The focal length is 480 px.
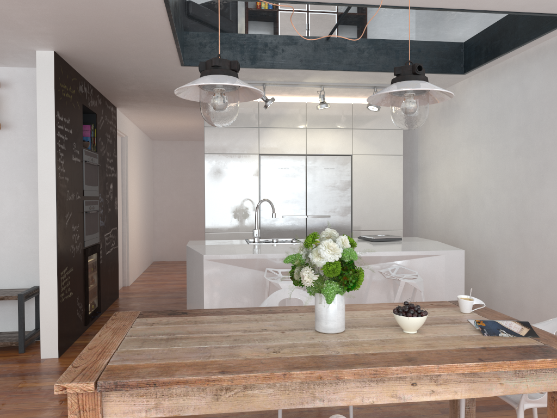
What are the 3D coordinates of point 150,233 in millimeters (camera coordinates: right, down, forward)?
(-2542, 480, 9571)

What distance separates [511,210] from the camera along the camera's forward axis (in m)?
4.15

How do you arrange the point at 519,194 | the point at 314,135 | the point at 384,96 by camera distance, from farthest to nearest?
1. the point at 314,135
2. the point at 519,194
3. the point at 384,96

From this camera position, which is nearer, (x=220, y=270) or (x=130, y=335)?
(x=130, y=335)

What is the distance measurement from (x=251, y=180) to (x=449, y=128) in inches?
89.8

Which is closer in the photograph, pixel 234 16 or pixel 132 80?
pixel 234 16

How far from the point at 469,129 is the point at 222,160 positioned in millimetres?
2687

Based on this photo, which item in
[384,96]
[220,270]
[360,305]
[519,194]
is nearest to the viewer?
[384,96]

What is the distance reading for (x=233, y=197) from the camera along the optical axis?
5.63 m

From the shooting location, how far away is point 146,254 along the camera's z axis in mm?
8957

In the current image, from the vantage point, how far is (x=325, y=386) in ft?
5.44

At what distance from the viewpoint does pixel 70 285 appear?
14.1ft

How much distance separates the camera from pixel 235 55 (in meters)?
4.39

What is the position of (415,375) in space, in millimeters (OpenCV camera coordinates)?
(484, 588, 1700)

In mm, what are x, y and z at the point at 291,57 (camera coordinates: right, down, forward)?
(123, -1399, 4456)

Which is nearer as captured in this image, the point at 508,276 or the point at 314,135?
the point at 508,276

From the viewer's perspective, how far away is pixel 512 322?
2086 millimetres

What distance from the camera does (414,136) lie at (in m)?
6.16

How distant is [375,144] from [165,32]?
312cm

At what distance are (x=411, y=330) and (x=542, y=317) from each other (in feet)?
7.63

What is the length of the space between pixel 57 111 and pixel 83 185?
3.12 feet

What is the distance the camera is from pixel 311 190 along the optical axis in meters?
5.76

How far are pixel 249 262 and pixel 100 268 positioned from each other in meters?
2.44
